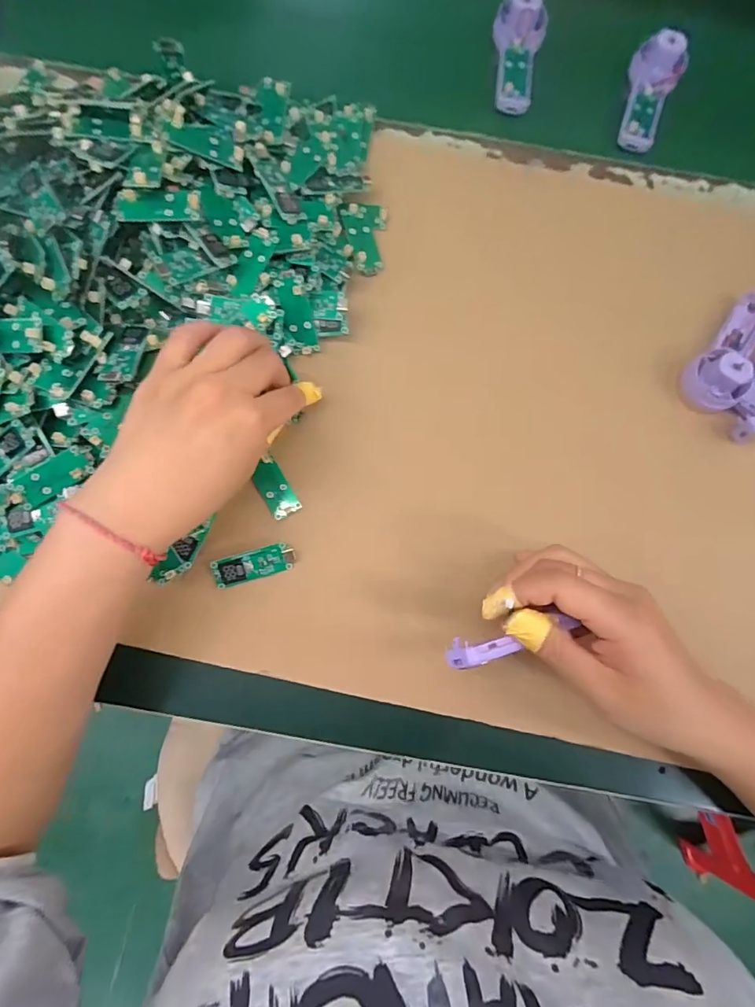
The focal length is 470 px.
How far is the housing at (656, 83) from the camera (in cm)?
36.3
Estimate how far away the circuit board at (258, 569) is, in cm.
29.7
